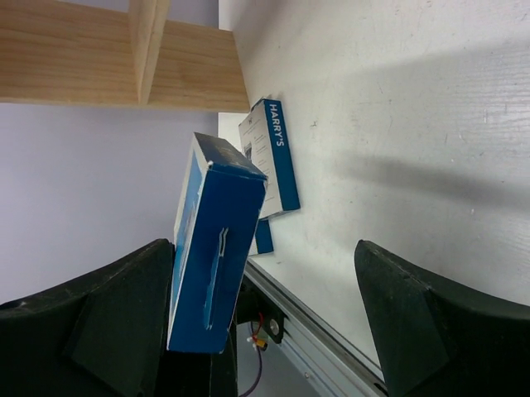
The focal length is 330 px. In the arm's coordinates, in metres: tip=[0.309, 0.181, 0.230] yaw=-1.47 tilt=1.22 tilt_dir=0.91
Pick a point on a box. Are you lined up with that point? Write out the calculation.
Box: pixel (262, 131)
Going straight down, the gripper lands at: (520, 202)
Gap right in the picture ≈ -0.368 m
Gap up in the picture ≈ 0.065 m
Picture right, in the arm's axes = (cos(yaw), sin(yaw)) = (cos(-1.47), sin(-1.47)) = (0.101, -0.995)
Picture up, in the arm's axes = (-sin(yaw), cos(yaw)) = (0.995, 0.101)
Move = gap right · picture right + gap up · picture up = -0.368 · (0.101, -0.995) + 0.065 · (0.995, 0.101) = (0.028, 0.373) m
New position = tip + move = (0.309, 0.181) + (0.028, 0.373) = (0.337, 0.554) m
Length of the move = √(0.028² + 0.373²) = 0.374 m
Lined up (within 0.02 m)? 0.374 ≥ 0.02, so no
